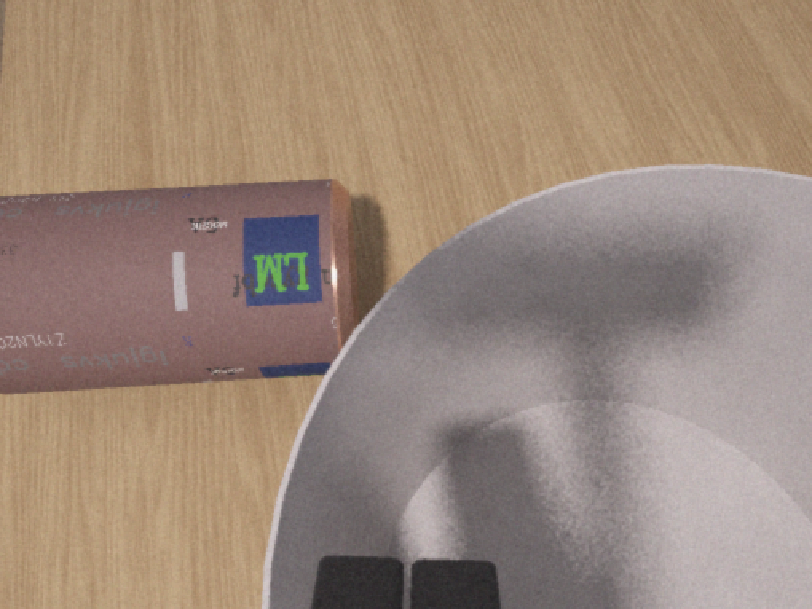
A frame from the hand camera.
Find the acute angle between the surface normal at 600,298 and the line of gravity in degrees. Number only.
84
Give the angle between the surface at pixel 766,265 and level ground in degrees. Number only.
87
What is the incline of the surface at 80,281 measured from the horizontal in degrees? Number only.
25
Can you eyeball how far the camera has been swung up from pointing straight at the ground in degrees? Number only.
27
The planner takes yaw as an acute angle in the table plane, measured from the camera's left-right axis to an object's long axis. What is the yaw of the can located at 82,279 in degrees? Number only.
4
